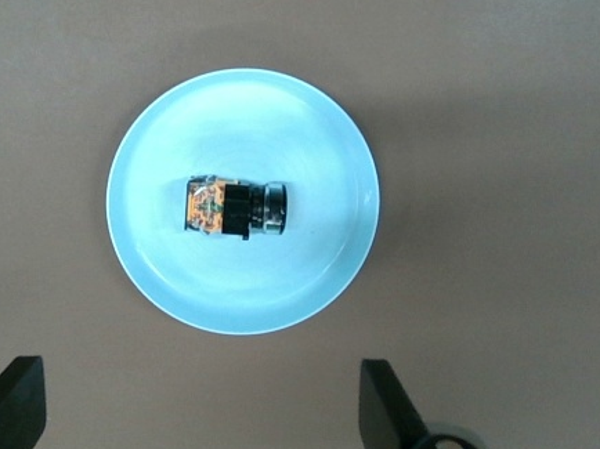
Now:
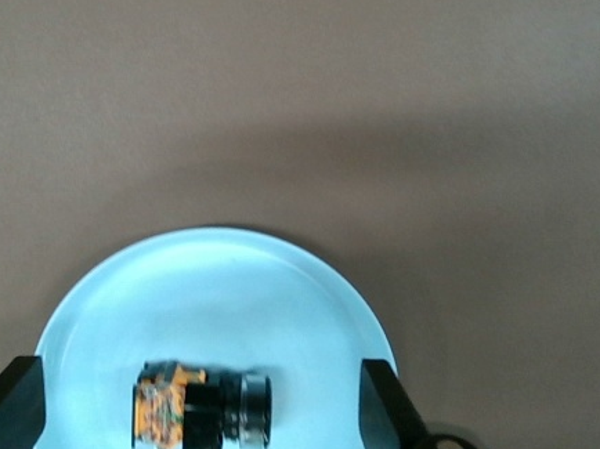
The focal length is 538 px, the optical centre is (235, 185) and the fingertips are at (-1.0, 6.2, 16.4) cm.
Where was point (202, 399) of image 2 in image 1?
[237, 195]
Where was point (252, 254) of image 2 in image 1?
[274, 94]
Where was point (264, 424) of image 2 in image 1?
[282, 215]
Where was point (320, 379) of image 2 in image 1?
[321, 193]
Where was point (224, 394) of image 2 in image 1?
[252, 193]
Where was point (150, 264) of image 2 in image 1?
[197, 99]
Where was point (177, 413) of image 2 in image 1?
[219, 204]
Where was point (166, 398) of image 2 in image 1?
[211, 193]
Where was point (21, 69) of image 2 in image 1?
out of view
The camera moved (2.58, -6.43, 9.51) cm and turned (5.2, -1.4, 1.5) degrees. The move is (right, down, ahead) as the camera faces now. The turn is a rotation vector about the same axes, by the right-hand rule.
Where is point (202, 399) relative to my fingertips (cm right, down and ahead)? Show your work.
In image 1: (237, 195)
Lens distortion: small
With the camera's turn undone = (237, 195) rotated by (-5.2, 1.4, -1.5) degrees = (251, 244)
Disparity in y = 244 - 399 = -155 px
Pixels from centre = 244 - 185 = 59 px
Depth = (focal length · move down - pixels from centre · move ahead) / disparity = (538 · (-6.43) - 59 · 9.51) / (-155) = (-3459.34 - 561.09) / (-155) = -4020.43 / (-155) = 25.9 cm
Right of the camera = (x - centre x) · depth / focal length = (202 - 235) · 25.9 / 538 = -1.6 cm
Down from the camera = (y - centre y) · depth / focal length = (399 - 185) · 25.9 / 538 = 10.3 cm
Offset = (right, down, depth) - fingertips = (-1.6, 10.3, 25.9) - (-1.0, 6.2, 16.4) = (-0.6, 4.1, 9.5) cm
Between the fingers? no
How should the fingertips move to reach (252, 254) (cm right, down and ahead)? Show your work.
In image 1: (274, 94)
Lens distortion: small
With the camera's turn undone = (274, 94) rotated by (-5.2, 1.4, -1.5) degrees = (285, 142)
Disparity in y = 142 - 254 = -112 px
Pixels from centre = 142 - 185 = -43 px
Depth = (focal length · move down - pixels from centre · move ahead) / disparity = (538 · (-6.43) - (-43) · 9.51) / (-112) = (-3459.34 - (-408.93)) / (-112) = -3050.41 / (-112) = 27.2 cm
Right of the camera = (x - centre x) · depth / focal length = (252 - 235) · 27.2 / 538 = 0.9 cm
Down from the camera = (y - centre y) · depth / focal length = (254 - 185) · 27.2 / 538 = 3.5 cm
Offset = (right, down, depth) - fingertips = (0.9, 3.5, 27.2) - (-1.0, 6.2, 16.4) = (1.9, -2.7, 10.8) cm
Between the fingers? no
